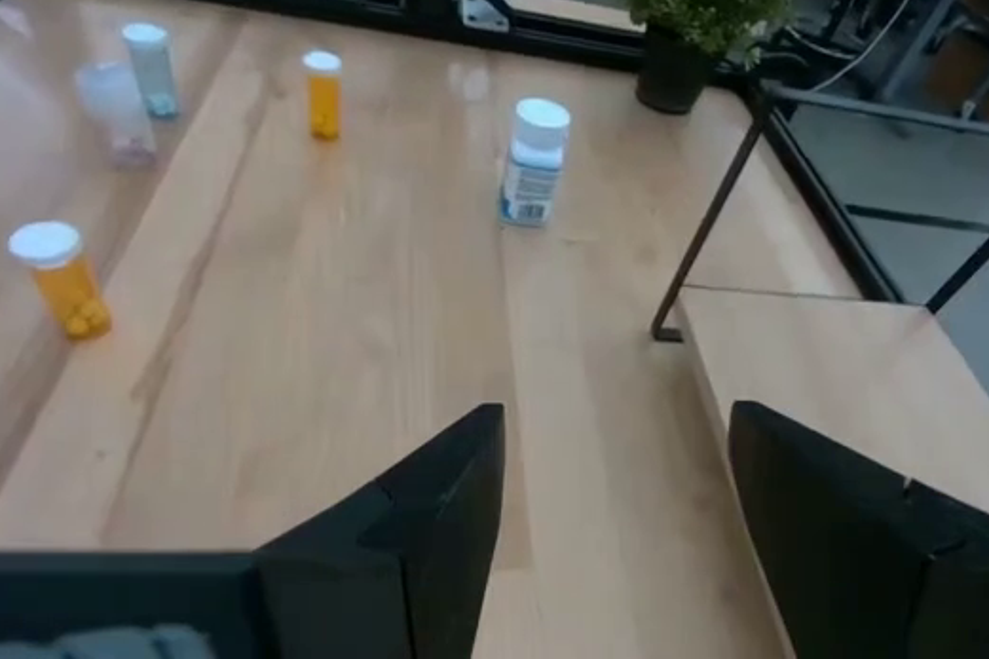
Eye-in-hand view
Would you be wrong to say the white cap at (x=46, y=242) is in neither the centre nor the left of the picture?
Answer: Yes.
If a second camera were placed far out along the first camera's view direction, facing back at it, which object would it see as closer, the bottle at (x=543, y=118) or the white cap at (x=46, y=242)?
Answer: The bottle.
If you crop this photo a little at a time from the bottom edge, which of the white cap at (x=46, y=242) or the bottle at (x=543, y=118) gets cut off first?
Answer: The white cap.
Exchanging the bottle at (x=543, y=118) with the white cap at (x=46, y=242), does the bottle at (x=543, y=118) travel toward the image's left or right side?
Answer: Left.
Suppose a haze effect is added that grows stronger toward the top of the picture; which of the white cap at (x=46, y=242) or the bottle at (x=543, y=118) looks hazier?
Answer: The bottle.
